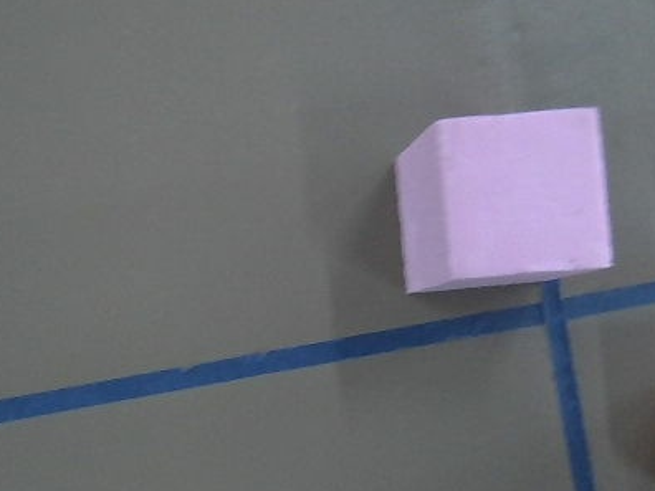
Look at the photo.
**What gripper opening do I need for the pink block at <505, 204>, in cm?**
about 8.3 cm

**Estimate the distance from the camera to the pink block at <505, 204>. Give it in cm.**
about 28.5 cm

